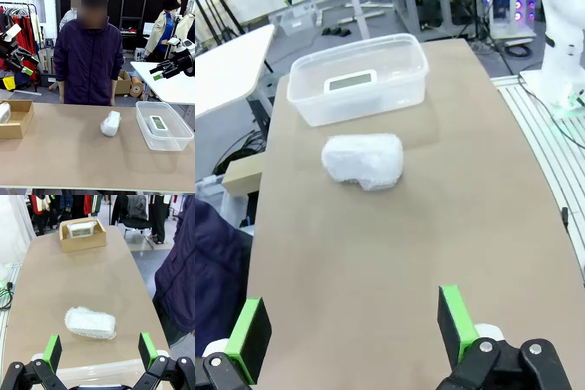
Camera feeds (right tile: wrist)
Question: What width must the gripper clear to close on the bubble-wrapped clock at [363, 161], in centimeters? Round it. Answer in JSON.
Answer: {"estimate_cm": 10}

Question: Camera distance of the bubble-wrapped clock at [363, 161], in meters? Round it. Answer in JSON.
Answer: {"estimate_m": 0.56}

